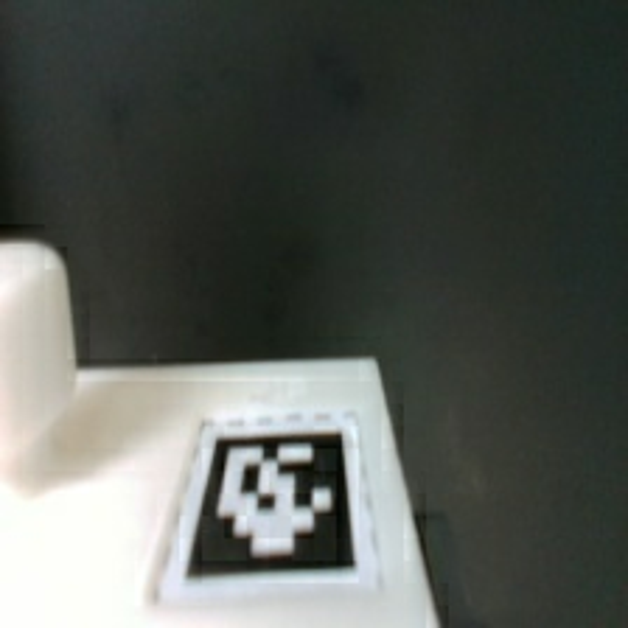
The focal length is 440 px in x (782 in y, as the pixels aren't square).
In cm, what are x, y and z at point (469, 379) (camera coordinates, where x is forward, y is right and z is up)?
(13.8, 4.7, -1.2)

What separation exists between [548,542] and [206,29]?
5.55 inches

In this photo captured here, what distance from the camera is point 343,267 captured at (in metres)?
0.131

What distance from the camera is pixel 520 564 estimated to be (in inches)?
5.96

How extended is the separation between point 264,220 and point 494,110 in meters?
0.066

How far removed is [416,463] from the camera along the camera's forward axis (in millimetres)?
144

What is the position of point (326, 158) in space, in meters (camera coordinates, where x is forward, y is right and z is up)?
(0.125, 0.002, 0.024)

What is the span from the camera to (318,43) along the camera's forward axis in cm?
11.9

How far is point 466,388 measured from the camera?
13.9 cm

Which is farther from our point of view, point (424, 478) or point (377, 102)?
point (424, 478)

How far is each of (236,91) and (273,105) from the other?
10 millimetres

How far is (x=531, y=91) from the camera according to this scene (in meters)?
0.121

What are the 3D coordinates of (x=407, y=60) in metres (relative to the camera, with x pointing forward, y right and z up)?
(0.119, 0.024, 0.038)

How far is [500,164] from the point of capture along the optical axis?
0.125 metres

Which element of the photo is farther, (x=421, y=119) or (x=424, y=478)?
(x=424, y=478)

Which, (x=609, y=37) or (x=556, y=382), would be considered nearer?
(x=609, y=37)

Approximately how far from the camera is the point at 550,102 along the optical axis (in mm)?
121

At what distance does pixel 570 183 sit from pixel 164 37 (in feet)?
0.376

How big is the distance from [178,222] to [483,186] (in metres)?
0.088

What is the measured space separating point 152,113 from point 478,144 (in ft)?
0.297

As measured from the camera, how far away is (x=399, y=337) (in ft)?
0.445
